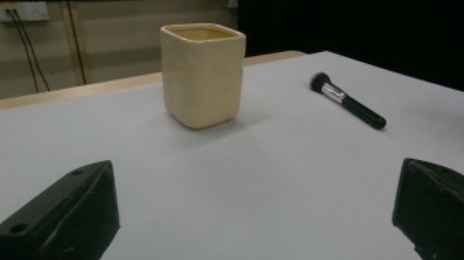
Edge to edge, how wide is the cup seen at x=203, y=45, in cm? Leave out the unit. 9.4
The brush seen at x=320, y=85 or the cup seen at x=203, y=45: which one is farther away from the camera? brush
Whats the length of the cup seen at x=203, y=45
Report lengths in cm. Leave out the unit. 13.6
